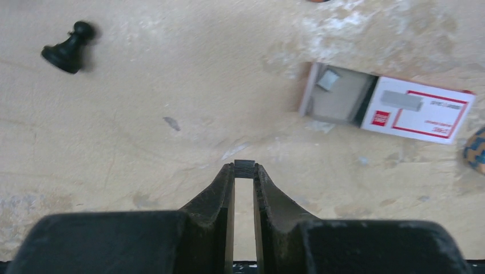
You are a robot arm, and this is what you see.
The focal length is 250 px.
How much is the width of the small box at (388, 105)?
A: 37 millimetres B: 21 millimetres
Answer: A
Please, the length of the small box at (388, 105)?
A: 175 millimetres B: 108 millimetres
Answer: B
